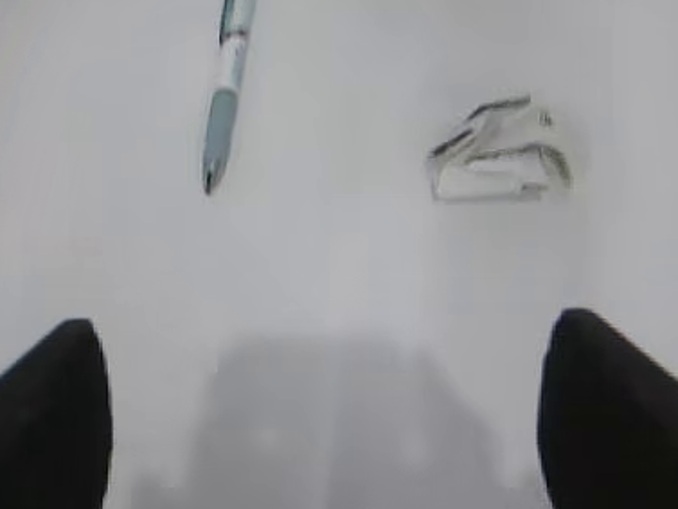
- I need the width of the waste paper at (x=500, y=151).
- ~5.7 centimeters
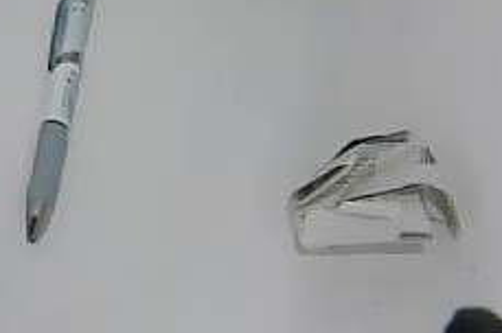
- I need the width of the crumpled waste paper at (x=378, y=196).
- ~5.7 centimeters
